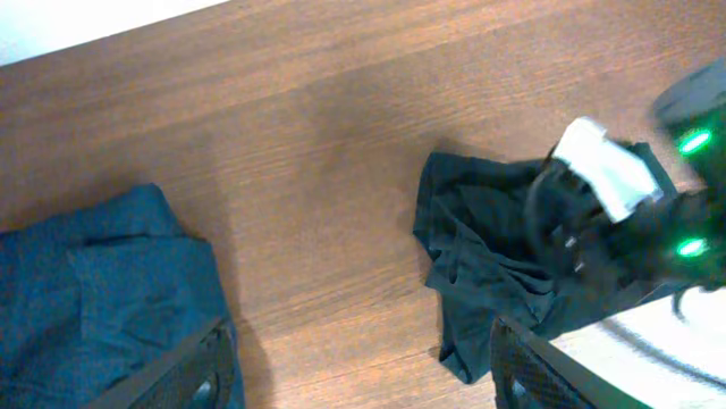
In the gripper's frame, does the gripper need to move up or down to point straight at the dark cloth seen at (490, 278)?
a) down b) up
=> a) down
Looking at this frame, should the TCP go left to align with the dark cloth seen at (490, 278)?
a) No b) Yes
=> a) No
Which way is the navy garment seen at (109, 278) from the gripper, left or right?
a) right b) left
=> b) left
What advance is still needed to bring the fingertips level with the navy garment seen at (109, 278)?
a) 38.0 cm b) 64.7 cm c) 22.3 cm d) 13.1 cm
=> c) 22.3 cm
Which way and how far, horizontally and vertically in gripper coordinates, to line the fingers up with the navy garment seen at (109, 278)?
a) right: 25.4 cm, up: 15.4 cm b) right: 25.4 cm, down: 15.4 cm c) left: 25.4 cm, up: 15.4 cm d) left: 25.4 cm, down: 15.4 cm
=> d) left: 25.4 cm, down: 15.4 cm
